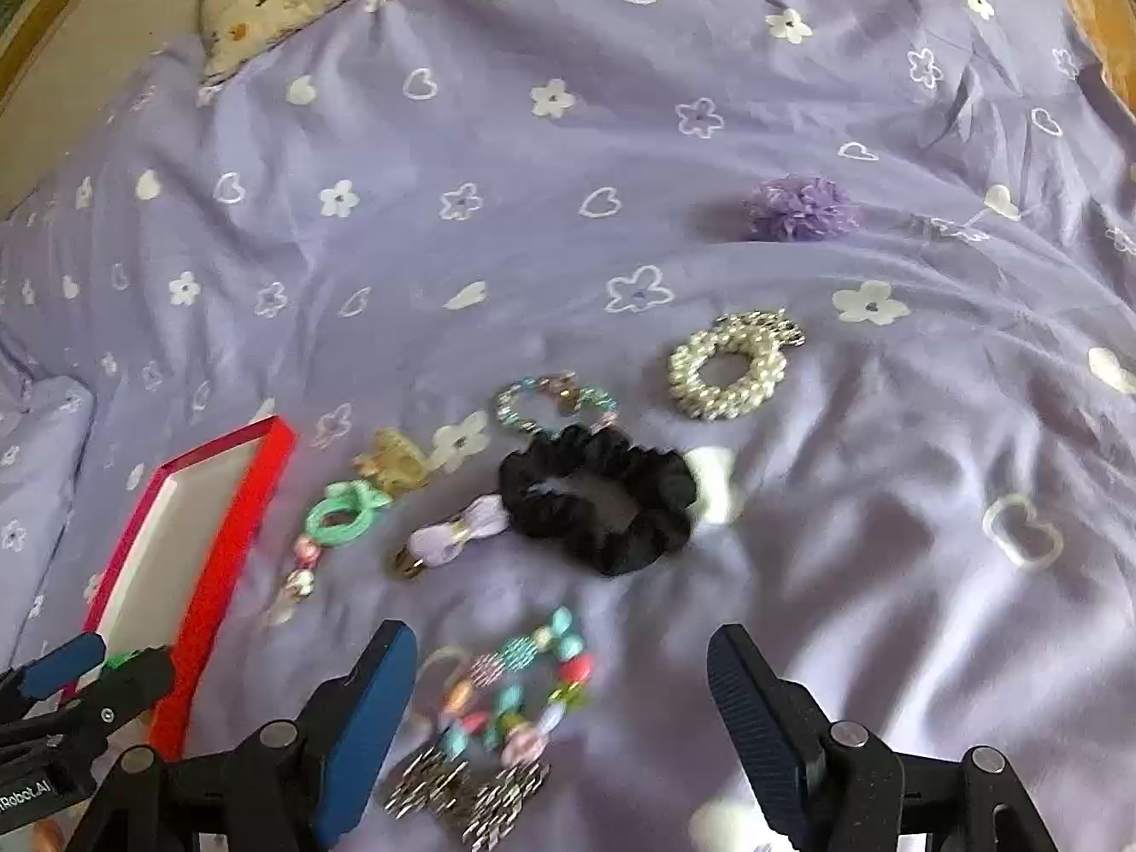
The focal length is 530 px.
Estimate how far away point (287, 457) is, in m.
0.385
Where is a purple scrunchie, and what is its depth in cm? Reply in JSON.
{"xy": [795, 208], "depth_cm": 27.8}
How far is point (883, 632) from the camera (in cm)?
13.7
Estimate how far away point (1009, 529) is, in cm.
14.5
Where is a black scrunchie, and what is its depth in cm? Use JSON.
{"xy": [657, 478], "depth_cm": 20.4}
